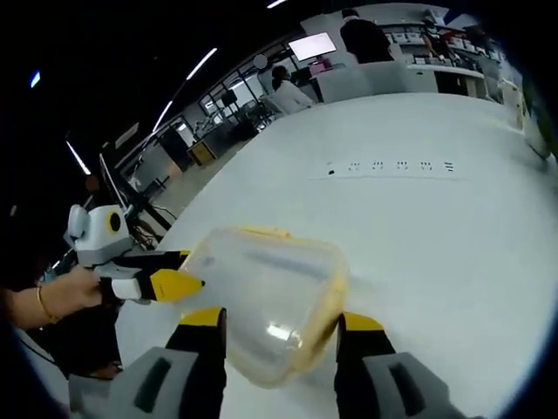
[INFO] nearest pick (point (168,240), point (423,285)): Point (423,285)
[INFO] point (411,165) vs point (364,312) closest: Point (364,312)
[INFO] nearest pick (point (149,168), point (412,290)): Point (412,290)
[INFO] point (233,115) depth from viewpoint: 4.214 metres
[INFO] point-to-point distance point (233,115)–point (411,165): 5.091 metres
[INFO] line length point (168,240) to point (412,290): 0.577 metres
